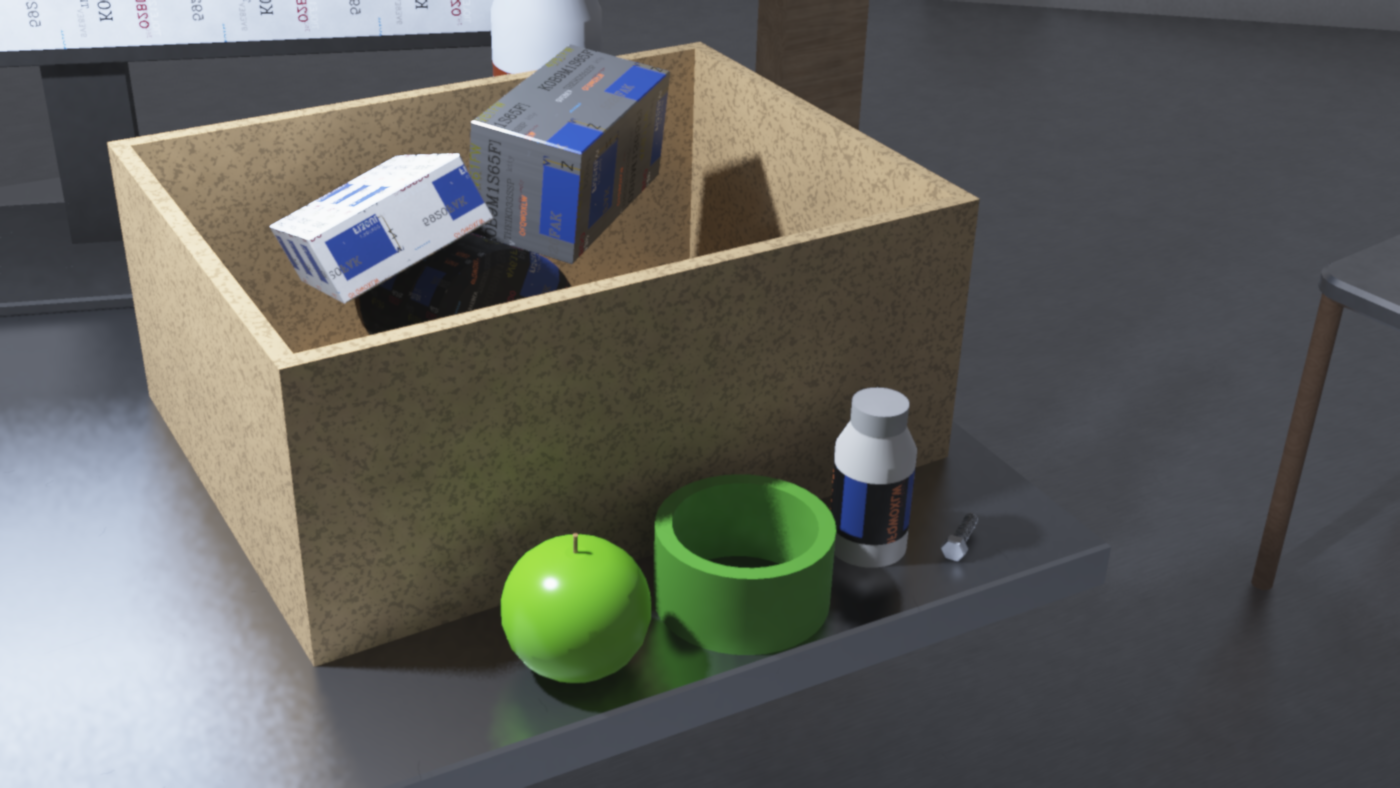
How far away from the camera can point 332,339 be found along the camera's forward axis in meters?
1.073

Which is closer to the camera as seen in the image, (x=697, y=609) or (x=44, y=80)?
(x=697, y=609)

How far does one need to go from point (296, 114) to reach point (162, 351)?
16.4cm

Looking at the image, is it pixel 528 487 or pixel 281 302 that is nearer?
pixel 528 487

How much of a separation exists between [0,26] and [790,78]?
165.8cm

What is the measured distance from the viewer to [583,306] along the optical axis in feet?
2.629

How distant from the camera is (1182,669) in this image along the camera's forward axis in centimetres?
203.5

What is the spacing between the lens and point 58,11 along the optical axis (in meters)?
1.102

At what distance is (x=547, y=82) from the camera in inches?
38.31

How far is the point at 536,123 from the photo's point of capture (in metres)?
0.928

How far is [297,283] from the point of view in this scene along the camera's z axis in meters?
1.041

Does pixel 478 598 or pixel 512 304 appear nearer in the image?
pixel 512 304

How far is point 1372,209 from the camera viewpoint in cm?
327.6

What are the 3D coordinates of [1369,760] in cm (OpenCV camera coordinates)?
(77.6, 42.5, 190.3)

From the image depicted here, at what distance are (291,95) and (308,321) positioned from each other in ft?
9.037

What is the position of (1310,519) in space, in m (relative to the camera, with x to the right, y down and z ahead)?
(0.865, 0.178, 2.326)

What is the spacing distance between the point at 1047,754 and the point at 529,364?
1.274m
